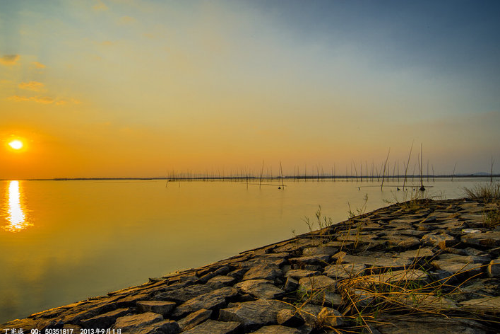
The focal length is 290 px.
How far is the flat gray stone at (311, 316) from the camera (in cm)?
253.7
